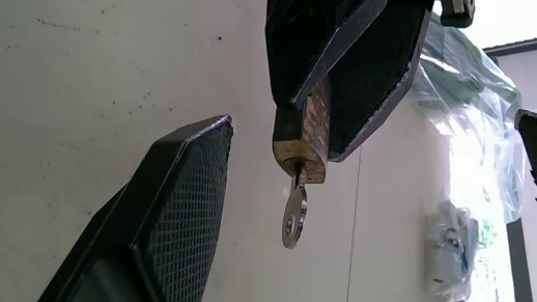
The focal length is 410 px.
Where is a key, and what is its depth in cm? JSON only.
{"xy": [294, 214], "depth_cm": 8.8}
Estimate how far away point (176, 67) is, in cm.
17.6
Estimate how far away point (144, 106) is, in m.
0.16
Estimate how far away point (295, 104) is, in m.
0.08
